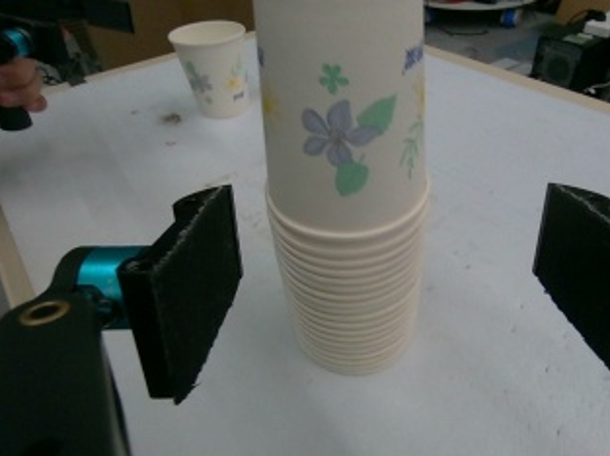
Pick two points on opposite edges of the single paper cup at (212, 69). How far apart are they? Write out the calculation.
Actual span ≈ 6.1 cm
Edge pixels: (183, 71), (246, 67)
Span in the image = √((246 − 183)² + (71 − 67)²) = 63 px
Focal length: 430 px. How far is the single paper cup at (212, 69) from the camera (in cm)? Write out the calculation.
Depth = focal length × actual span ÷ span in the image = 430 × 6.1 ÷ 63 = 41.6 cm
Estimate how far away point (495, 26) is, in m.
2.605
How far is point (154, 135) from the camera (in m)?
0.429
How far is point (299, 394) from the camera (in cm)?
21.9
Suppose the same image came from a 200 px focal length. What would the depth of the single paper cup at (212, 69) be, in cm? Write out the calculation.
Depth = focal length × actual span ÷ span in the image = 200 × 6.1 ÷ 63 = 19.4 cm
